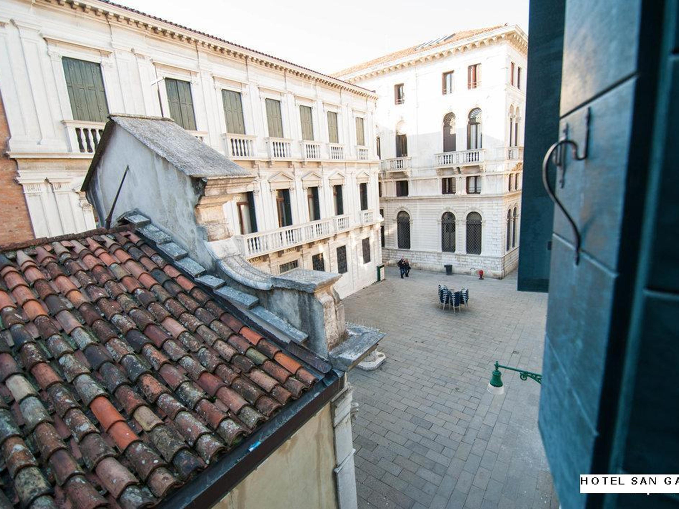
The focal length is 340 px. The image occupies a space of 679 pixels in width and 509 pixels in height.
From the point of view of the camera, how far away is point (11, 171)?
8.99 meters

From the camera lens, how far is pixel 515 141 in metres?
19.9

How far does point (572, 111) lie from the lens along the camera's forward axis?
1.68m

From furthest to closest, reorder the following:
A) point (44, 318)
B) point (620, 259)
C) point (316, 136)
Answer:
point (316, 136), point (44, 318), point (620, 259)

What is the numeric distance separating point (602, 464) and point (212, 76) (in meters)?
14.4

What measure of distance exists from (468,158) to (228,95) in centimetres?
1315

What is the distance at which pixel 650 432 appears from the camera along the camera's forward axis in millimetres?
1204

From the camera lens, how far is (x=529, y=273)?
3.10 m

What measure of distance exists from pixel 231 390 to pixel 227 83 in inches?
505

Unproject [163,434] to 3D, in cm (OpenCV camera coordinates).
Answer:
(-134, 137, 266)

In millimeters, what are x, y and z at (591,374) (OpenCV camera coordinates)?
(1088, 515, 1444)

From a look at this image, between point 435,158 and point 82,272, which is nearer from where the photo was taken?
point 82,272

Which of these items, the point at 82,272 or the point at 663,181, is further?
the point at 82,272

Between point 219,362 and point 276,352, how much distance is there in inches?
23.1

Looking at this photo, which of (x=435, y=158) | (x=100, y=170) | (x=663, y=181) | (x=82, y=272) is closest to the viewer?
(x=663, y=181)

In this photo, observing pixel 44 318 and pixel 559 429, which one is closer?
pixel 559 429

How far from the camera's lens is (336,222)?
16904 mm

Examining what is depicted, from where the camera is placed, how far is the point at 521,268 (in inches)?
123

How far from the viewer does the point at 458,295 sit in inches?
585

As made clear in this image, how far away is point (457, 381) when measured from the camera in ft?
31.8

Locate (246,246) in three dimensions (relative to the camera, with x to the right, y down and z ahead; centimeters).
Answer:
(-351, -30, 1322)

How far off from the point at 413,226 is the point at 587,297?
69.4 ft

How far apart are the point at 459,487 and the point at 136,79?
13610 mm
